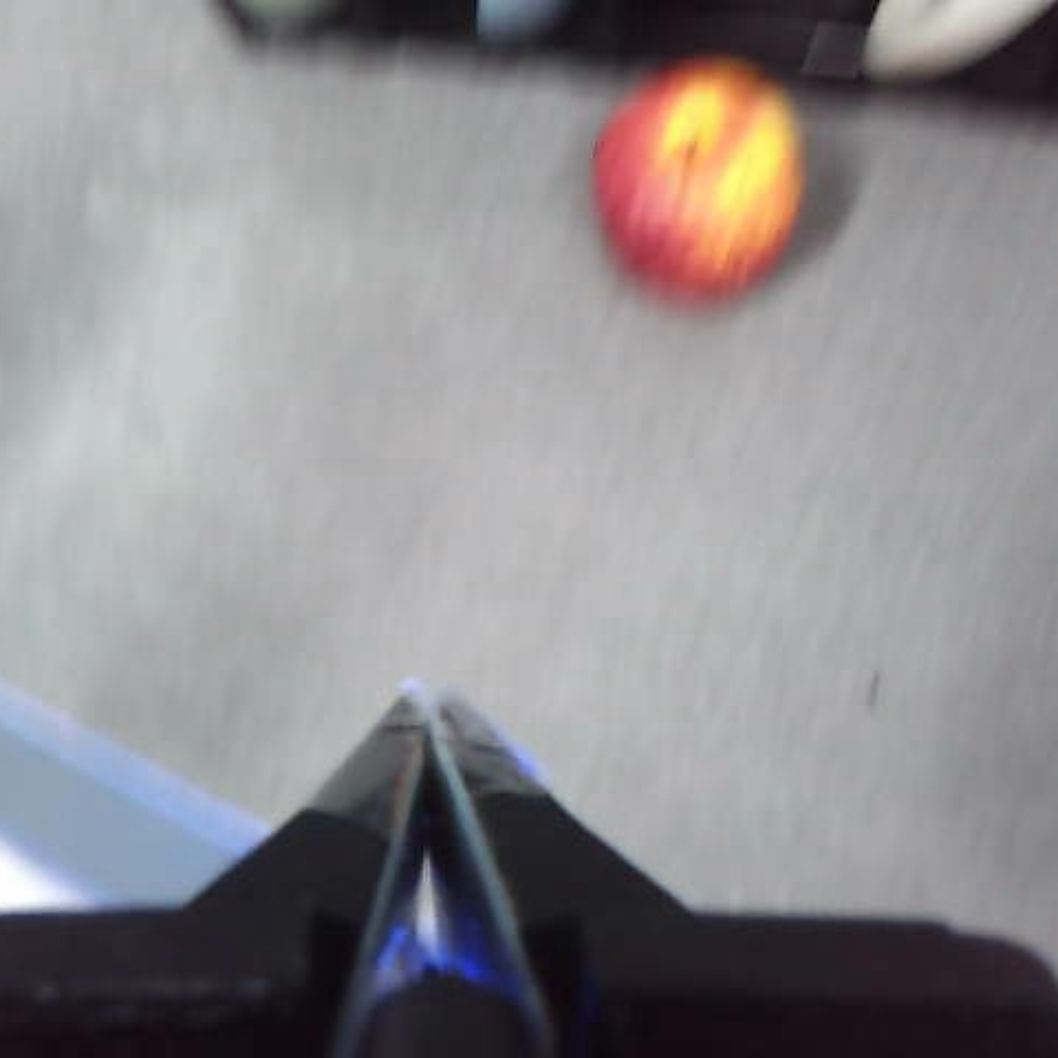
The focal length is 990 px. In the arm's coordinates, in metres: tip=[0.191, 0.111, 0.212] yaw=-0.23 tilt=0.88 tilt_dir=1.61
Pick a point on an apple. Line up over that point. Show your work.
Apple: at (702, 179)
Spot straight below the gripper: (627, 895)
Gap right in the image ≈ 0.051 m
Gap up in the image ≈ 0.213 m
Image right, in the arm's axes = (cos(yaw), sin(yaw)) = (cos(-0.23), sin(-0.23)) = (0.974, -0.228)
Image up, in the arm's axes = (-sin(yaw), cos(yaw)) = (0.228, 0.974)
Move = gap right * image right + gap up * image up = 0.051 * (0.974, -0.228) + 0.213 * (0.228, 0.974) = (0.098, 0.196) m
Target = tip + move = (0.191, 0.111) + (0.098, 0.196) = (0.289, 0.307) m
Length of the move = sqrt(0.098^2 + 0.196^2) = 0.219 m
Lined up to begin with (within 0.02 m)? 0.219 >= 0.02, so no
